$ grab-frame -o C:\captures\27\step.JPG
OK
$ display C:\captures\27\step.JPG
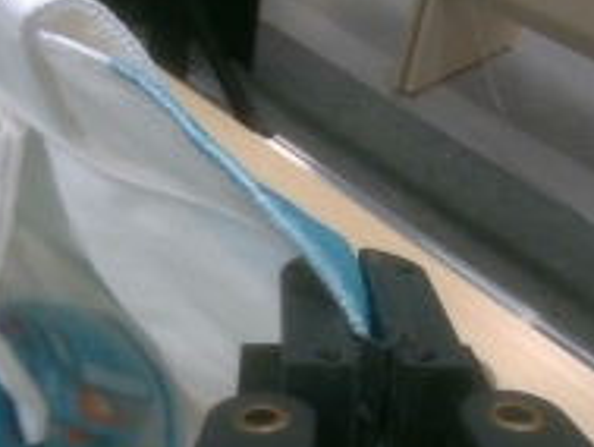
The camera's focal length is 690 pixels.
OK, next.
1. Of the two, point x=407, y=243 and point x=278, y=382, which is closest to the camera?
Point x=278, y=382
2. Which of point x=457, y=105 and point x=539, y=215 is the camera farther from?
Point x=457, y=105
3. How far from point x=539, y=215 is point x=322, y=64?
Roughly 0.83 metres
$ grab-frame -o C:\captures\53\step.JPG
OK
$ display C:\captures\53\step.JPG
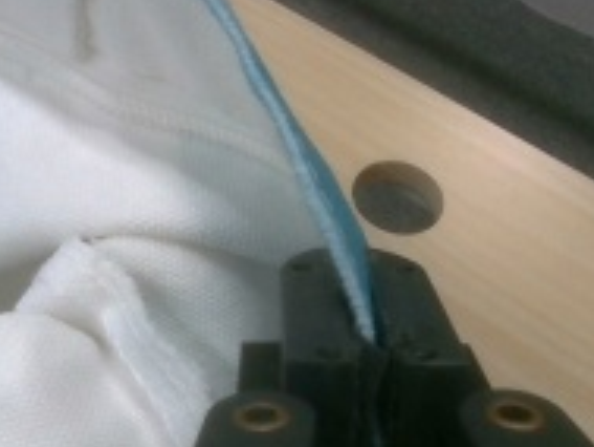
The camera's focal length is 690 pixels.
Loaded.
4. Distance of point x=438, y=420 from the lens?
Roughly 0.08 metres
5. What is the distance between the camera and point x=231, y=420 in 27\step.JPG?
Roughly 0.07 metres
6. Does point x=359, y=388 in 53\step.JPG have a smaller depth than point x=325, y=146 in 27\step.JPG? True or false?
True
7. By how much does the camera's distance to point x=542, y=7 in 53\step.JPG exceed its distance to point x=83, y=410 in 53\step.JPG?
Roughly 1.47 metres
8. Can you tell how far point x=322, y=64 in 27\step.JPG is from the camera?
Roughly 2.17 metres
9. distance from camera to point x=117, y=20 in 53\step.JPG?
Roughly 0.15 metres
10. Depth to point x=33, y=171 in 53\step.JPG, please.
Roughly 0.17 metres
